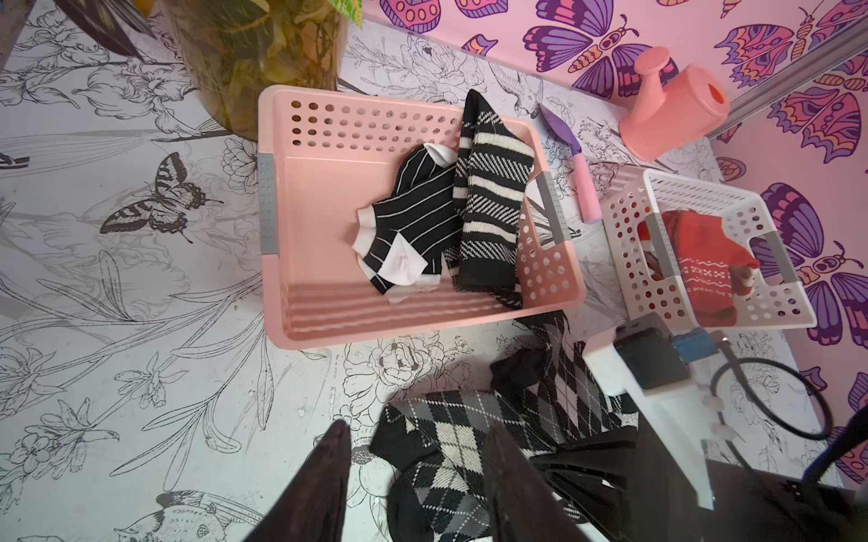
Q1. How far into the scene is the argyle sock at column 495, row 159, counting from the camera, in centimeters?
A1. 33.4 cm

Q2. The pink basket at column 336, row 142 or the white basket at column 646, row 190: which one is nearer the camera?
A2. the pink basket

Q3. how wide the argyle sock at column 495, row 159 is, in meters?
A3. 0.085 m

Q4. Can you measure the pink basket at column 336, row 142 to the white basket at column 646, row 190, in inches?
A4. 15.8 in

